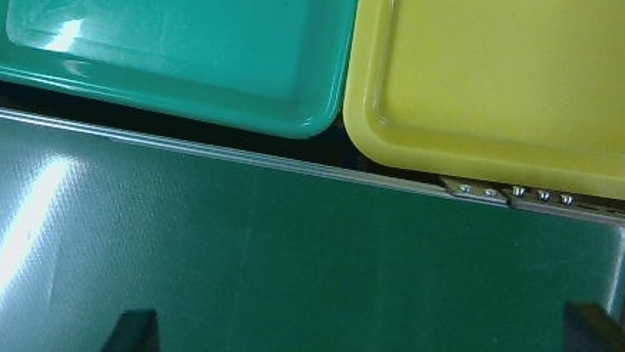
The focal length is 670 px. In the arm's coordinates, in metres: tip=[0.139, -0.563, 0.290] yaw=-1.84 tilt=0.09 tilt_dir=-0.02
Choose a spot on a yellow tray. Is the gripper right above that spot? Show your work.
Yellow tray: at (559, 17)
Where the gripper would land: (338, 171)
Offset right in the picture ≈ 0.149 m
Offset up in the picture ≈ 0.089 m
Picture right, in the arm's axes = (cos(yaw), sin(yaw)) = (cos(-1.84), sin(-1.84)) = (-0.266, -0.964)
Picture up, in the arm's axes = (-sin(yaw), cos(yaw)) = (0.964, -0.266)
Move = offset right × picture right + offset up × picture up = 0.149 × (-0.266, -0.964) + 0.089 × (0.964, -0.266) = (0.046, -0.167) m
New position = tip + move = (0.139, -0.563) + (0.046, -0.167) = (0.185, -0.730) m
Distance to move = √(0.046² + (-0.167)²) = 0.173 m
Lined up (within 0.02 m)? 0.173 ≥ 0.02, so no
